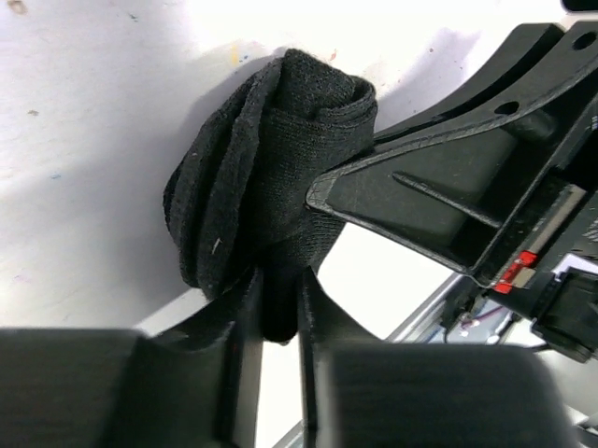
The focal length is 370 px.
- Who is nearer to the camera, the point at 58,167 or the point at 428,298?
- the point at 58,167
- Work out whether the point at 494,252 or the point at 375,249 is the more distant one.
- the point at 375,249
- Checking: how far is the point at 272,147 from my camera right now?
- 122mm
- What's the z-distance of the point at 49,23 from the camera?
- 85mm
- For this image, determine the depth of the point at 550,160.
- 132mm
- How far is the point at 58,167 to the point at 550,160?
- 162mm
